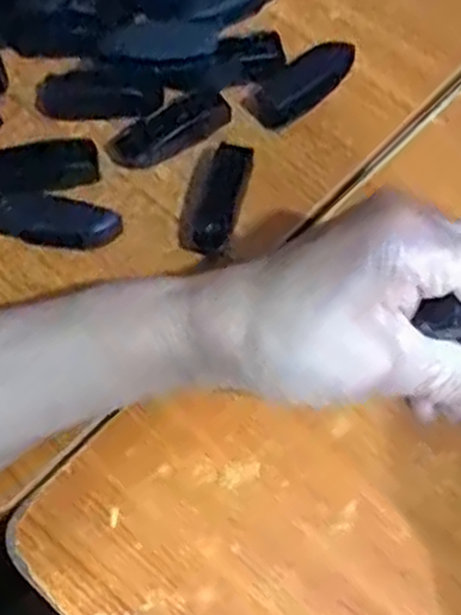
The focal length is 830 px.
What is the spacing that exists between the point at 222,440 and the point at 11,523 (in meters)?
0.09

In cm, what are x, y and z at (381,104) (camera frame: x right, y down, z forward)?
(7.3, -9.6, 41.7)

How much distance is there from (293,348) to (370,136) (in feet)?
0.52

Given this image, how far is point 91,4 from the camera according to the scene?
42.7 cm

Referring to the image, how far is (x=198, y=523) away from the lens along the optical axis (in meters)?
0.32

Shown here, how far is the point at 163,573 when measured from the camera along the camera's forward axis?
0.31 meters

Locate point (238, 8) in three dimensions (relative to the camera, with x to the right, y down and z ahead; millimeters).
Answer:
(4, -147, 435)

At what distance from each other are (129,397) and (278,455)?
0.226 feet

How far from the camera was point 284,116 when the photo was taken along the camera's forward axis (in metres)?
0.41

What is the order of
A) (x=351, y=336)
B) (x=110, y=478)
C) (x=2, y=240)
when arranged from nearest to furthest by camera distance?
1. (x=351, y=336)
2. (x=110, y=478)
3. (x=2, y=240)

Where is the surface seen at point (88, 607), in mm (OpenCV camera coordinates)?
(-54, 115, 304)

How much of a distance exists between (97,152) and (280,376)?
0.16 m

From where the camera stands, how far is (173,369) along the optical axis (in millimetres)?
300

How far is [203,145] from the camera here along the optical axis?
1.324 ft

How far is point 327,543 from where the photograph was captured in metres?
0.32

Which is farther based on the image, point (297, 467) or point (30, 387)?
point (297, 467)

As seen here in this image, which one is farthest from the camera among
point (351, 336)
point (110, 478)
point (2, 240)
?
point (2, 240)

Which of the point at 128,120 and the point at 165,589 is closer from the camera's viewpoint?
the point at 165,589

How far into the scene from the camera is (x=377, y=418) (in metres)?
0.34

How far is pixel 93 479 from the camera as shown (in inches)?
12.80

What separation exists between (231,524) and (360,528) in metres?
0.05

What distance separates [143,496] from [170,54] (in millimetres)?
216

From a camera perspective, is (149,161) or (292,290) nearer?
(292,290)
